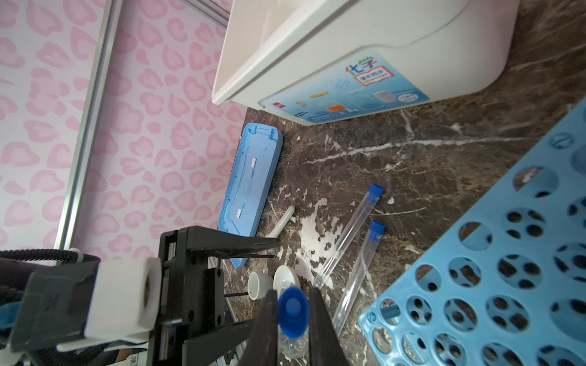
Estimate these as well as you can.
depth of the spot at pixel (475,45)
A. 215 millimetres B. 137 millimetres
B
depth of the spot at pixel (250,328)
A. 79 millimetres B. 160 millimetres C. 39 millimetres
B
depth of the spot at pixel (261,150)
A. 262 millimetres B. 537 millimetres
B
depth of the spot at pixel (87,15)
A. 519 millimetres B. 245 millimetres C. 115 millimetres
A
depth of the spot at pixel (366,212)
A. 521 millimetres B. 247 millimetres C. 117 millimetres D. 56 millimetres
B
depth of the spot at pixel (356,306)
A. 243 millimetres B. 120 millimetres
A
